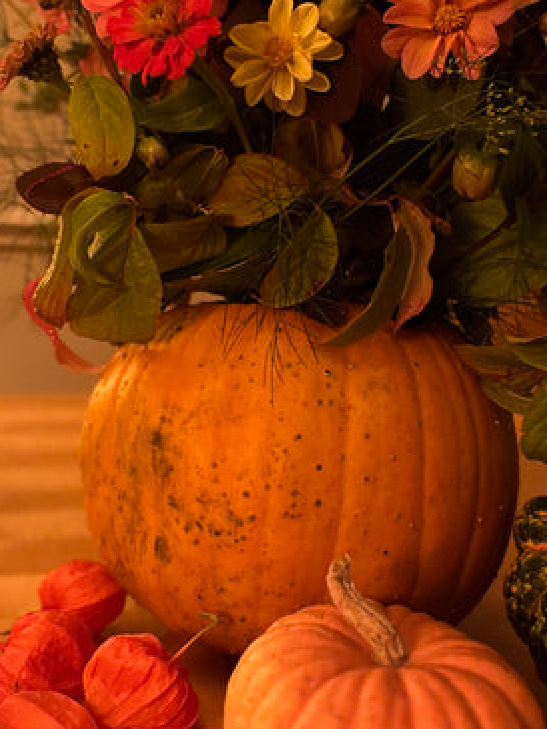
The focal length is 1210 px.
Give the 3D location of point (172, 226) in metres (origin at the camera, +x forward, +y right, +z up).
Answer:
(0.67, -0.06, 0.08)

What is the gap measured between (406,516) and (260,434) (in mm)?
98

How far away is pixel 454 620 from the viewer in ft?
2.53

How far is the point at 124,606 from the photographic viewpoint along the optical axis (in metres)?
0.84

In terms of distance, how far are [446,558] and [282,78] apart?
295 millimetres

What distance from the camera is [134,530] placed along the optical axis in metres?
0.73

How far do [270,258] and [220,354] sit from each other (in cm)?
6

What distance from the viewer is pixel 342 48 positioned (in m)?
0.62

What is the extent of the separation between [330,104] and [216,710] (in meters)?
0.35

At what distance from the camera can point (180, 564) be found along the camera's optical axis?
0.71 metres

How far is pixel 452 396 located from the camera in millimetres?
703

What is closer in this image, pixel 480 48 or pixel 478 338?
pixel 480 48

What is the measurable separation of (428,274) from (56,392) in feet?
4.16

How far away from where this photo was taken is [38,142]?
3.13 feet

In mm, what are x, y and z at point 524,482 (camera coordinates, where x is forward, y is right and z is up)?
(832, 173, -81)

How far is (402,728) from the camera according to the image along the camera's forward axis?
1.74ft

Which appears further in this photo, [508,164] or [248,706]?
[508,164]

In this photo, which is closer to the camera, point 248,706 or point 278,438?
point 248,706

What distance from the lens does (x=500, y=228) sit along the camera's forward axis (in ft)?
2.28

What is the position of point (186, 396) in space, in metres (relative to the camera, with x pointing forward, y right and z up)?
(0.70, -0.05, -0.02)

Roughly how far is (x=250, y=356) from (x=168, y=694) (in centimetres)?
19
